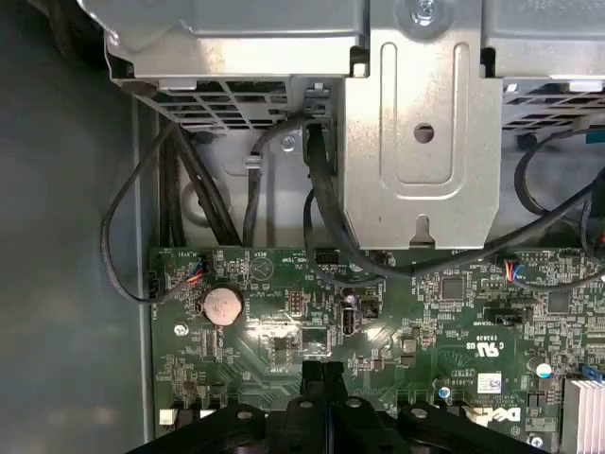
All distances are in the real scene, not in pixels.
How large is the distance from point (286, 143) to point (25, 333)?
0.144m

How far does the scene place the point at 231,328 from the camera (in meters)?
0.202

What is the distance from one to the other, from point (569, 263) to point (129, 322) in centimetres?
23.0

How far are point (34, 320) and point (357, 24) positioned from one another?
0.134 meters

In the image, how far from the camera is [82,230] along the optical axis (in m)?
0.142

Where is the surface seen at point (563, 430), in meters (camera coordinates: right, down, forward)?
(0.144, 0.109, 0.203)

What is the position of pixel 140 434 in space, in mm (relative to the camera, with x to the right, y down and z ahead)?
(-84, 107, 195)

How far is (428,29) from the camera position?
0.112 meters

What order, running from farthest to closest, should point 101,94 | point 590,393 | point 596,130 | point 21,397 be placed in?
point 590,393, point 596,130, point 101,94, point 21,397

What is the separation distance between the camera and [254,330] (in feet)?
0.663

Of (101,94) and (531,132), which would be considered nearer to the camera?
(101,94)

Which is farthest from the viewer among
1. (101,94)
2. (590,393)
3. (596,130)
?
(590,393)

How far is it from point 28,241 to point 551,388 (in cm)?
25.2

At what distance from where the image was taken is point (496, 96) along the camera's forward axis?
113mm

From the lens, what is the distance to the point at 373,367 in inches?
7.97

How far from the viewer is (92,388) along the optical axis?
149 millimetres

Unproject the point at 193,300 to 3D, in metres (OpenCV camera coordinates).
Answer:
(-0.057, 0.037, 0.201)

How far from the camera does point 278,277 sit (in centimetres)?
20.0

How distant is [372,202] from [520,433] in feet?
0.597

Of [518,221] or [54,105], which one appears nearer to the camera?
[54,105]

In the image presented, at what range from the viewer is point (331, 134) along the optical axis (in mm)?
132

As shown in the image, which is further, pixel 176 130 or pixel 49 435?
pixel 176 130

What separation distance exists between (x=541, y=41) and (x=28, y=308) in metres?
0.176
